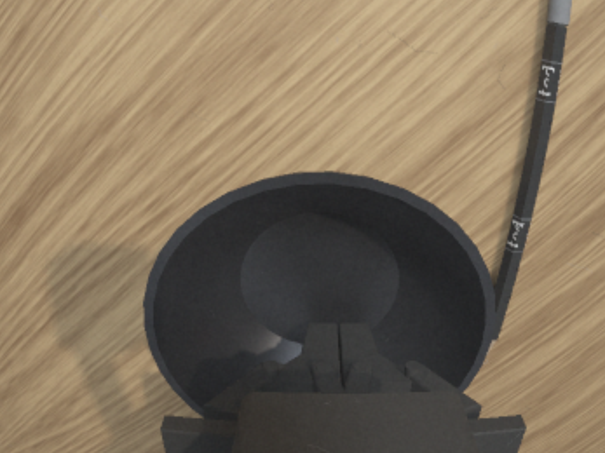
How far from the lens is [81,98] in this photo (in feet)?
0.500

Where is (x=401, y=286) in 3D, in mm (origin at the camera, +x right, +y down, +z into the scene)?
(33, 21, 173)

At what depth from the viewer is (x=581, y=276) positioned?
0.176 meters

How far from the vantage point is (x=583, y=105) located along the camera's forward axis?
0.148 metres

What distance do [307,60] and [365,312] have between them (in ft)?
0.287

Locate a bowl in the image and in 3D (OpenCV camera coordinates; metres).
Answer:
(314, 276), at (0.004, 0.017, 0.173)

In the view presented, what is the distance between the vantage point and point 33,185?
6.55 inches

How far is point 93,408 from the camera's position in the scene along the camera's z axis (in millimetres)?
214

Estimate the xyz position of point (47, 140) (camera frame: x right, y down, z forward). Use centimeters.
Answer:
(-8.6, -2.7, 15.9)

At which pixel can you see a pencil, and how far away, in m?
[534,145], 0.149 m

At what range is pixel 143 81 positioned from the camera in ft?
0.491

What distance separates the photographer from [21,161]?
162 mm

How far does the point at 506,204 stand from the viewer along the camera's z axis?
0.539 ft
